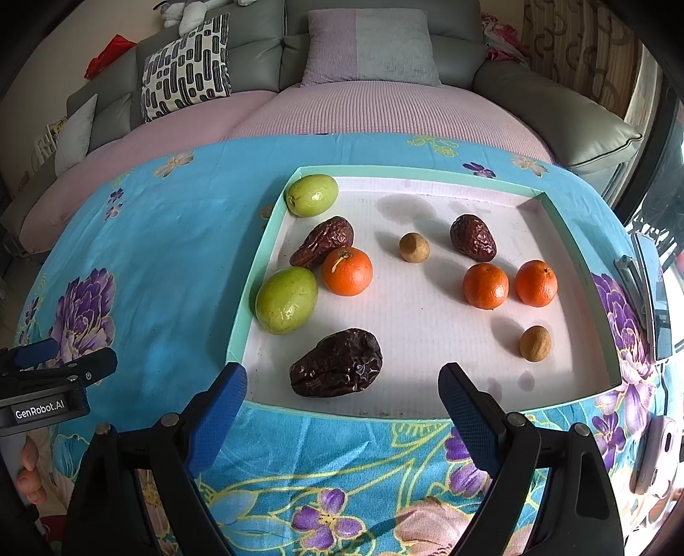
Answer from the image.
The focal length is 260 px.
Which way must the camera pan, right or left, for the floral blue cloth located at x=145, y=273 to leave the frame without ever passing the middle?
=> right
Would the floral blue cloth located at x=145, y=273 have to move rightward in the picture to reach its centre?
=> yes
Of the two ends of the x-interval covering the small olive-brown round fruit located at x=535, y=340 and the dark wrinkled date located at x=345, y=362, which, right or left, is set by the dark wrinkled date located at x=345, y=362?
=> left
